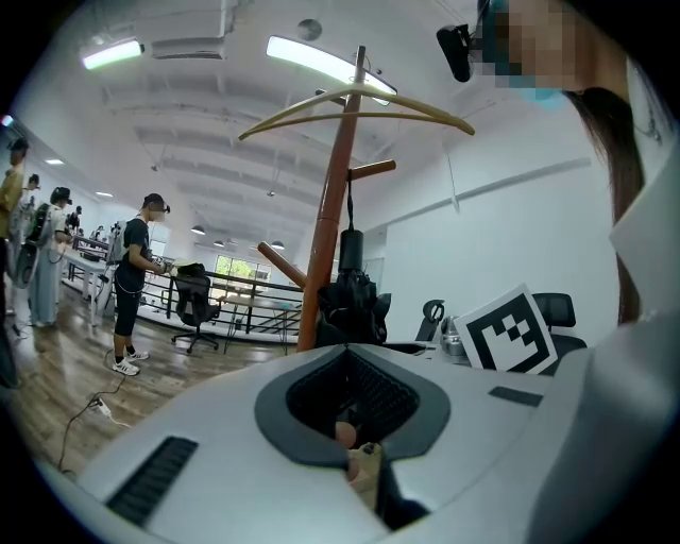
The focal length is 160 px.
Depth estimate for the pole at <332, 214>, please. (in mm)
210 mm
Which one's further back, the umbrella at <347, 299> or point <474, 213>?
point <474, 213>
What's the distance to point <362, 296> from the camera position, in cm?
17.3 cm
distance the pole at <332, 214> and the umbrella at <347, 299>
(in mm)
116 mm
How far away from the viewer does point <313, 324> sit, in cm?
18.1 cm
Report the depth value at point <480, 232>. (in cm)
111.3 cm
